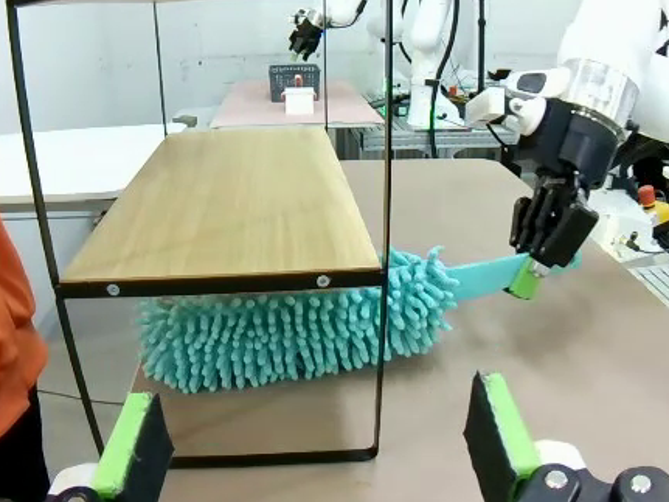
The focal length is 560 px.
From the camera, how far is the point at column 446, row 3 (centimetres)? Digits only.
180.8
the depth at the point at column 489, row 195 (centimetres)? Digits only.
94.5
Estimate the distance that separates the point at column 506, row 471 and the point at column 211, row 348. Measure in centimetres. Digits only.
35.7
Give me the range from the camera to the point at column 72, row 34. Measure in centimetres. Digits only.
261.7
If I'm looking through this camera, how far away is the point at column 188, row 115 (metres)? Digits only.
2.547
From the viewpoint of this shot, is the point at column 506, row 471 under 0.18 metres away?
Yep
